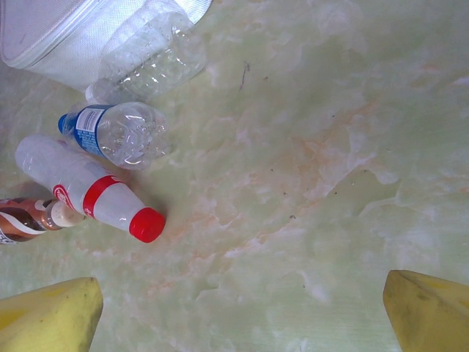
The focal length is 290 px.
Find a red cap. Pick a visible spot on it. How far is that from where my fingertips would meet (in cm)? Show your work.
Where the fingertips would meet: at (241, 288), depth ≈ 9.3 cm
Red cap: at (147, 224), depth ≈ 26.0 cm
Forward = object depth − fingertip depth = 26.0 − 9.3 = 16.7 cm
Right of the fingertips ≈ -8.3 cm
Down from the fingertips ≈ 0.7 cm
Straight-line distance = √(forward² + right² + down²) = √(16.7² + (-8.3)² + 0.7²) = 18.7 cm
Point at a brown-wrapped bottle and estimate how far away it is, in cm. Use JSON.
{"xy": [26, 218], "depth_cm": 32.9}
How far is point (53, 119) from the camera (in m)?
0.411
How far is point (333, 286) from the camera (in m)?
0.199
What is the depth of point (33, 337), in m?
0.065
